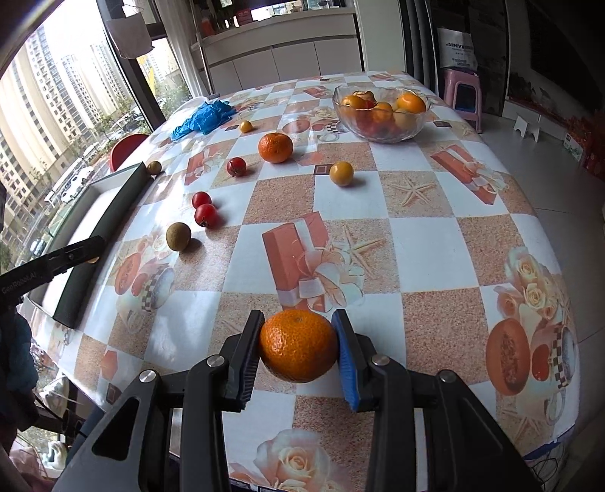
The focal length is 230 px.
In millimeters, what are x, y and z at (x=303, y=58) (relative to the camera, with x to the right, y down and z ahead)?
(43, -1322, 1117)

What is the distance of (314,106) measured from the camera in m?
0.35

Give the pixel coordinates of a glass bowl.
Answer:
[382, 109]

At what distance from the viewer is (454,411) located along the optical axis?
4.7 cm

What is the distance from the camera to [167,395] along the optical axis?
62 millimetres

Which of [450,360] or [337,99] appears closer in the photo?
[450,360]

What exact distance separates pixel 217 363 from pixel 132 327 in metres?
0.15

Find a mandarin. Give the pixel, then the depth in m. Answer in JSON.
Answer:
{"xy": [298, 344], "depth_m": 0.090}

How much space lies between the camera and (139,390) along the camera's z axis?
0.06 m

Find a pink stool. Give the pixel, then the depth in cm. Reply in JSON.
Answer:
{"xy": [463, 94], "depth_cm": 97.7}

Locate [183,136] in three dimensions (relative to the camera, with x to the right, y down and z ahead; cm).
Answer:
(-24.7, -26.8, 41.6)

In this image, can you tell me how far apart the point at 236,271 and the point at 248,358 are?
0.10 m

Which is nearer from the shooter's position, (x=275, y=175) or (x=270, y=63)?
(x=275, y=175)

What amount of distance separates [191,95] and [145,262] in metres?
1.81

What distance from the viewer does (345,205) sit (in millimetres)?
193

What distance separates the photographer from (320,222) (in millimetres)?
188

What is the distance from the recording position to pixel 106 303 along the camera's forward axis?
191 mm

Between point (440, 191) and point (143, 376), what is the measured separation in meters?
0.25

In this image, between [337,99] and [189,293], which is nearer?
[189,293]

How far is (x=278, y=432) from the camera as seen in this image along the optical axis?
0.11 m
